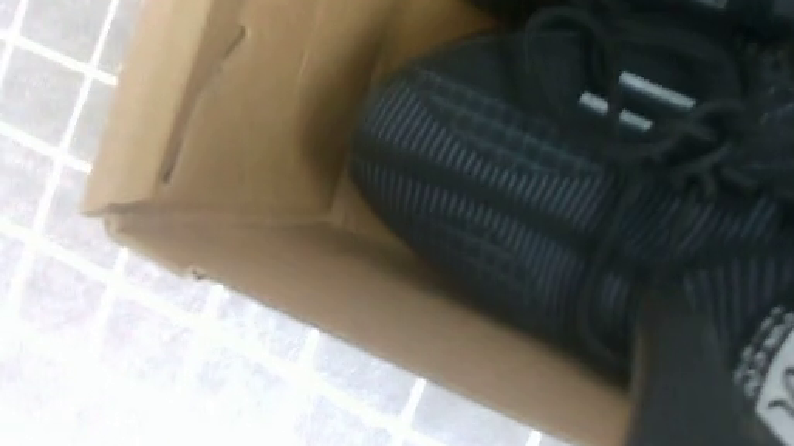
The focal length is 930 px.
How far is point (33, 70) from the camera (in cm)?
42.7
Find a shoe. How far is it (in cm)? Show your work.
Position in the image: (554, 163)
Edge pixels: (589, 361), (751, 45)
Apparent span = sqrt((751 - 589)^2 + (361 - 45)^2) = 355 px
True span ≈ 10.0 cm
Distance = focal length * true span / apparent span = 930 * 10.0 / 355 = 26.2 cm
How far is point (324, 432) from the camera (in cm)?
36.4
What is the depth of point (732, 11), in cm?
26.1
